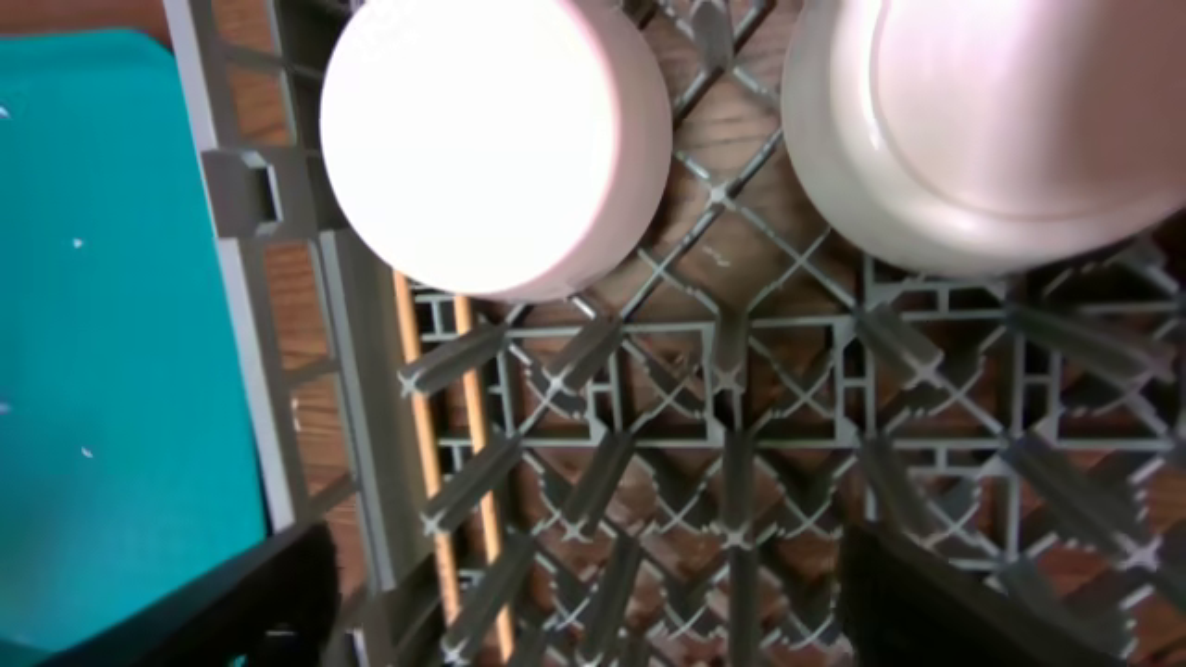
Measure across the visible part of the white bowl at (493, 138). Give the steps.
Actual size ≈ 11.3 cm
Edge pixels: (323, 151), (669, 151)
Size in pixels = 669 - 323 = 346 px
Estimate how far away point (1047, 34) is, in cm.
13.8
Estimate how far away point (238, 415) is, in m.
0.340
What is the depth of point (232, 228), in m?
0.206
